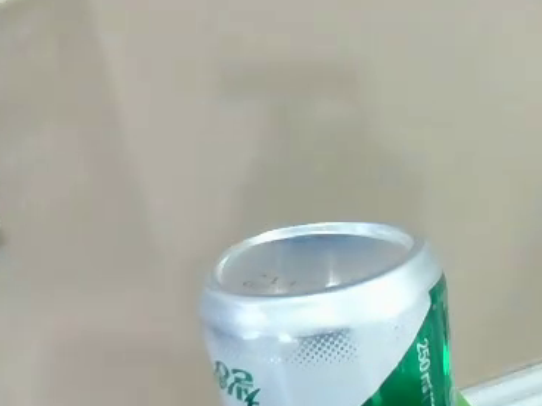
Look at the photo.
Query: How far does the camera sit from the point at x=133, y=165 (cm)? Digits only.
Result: 33.3
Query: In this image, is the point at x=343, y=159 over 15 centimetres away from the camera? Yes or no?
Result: Yes.
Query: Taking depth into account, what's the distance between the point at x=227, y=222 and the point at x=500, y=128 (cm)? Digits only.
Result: 19.0
